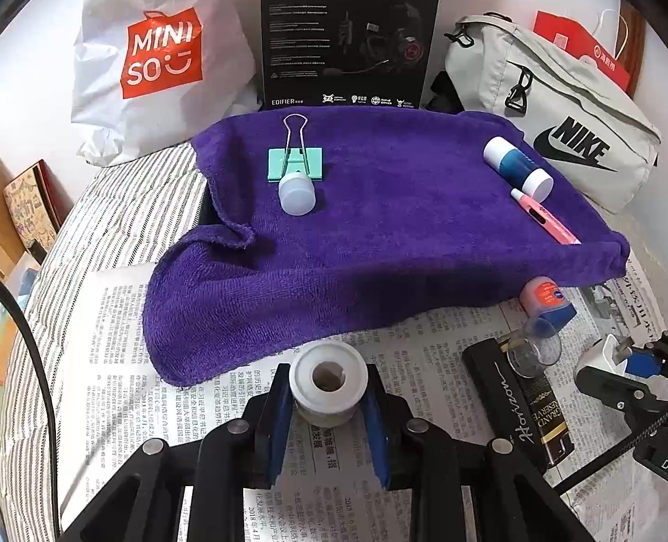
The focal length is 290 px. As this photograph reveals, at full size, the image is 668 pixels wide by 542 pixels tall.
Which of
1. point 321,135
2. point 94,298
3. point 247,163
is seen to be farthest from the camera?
point 321,135

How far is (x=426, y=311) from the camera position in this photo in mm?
147

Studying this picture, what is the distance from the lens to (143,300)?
0.140m

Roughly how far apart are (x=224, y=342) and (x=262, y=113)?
0.708 ft

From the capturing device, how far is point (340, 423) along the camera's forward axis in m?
0.102

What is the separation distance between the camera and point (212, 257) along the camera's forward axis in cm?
12.1

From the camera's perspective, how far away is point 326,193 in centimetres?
20.0

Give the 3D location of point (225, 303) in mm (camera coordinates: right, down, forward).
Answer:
(-43, 12, 106)

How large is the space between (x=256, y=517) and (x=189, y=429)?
50 mm

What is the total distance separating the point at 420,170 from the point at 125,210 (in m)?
0.265

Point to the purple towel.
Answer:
(377, 229)

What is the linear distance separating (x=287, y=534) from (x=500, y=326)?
154mm

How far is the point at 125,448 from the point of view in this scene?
87mm

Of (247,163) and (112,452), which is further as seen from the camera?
(247,163)

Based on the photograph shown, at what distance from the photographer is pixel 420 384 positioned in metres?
0.122

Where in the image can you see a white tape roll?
[329,385]

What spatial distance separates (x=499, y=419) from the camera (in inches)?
3.96

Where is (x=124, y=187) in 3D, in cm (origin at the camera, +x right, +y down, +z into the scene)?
(-21.2, -9.3, 22.5)

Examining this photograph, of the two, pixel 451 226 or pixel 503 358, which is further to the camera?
pixel 451 226
